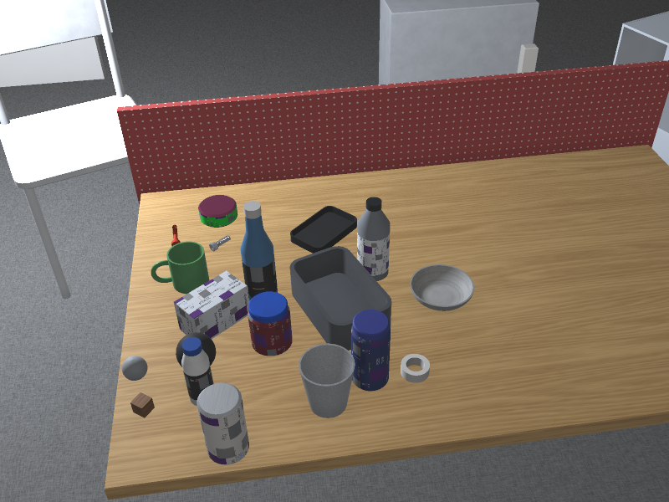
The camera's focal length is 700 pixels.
Operator: Distance of the point at (49, 123) from the lens, in m? Digits only.
Robot: 2.29
Operator: Distance of the point at (225, 321) from the lens, in m? Digits only.
Robot: 1.30
Operator: Distance of the cup at pixel (327, 371) from the lens, in m? Digits only.
Robot: 1.18
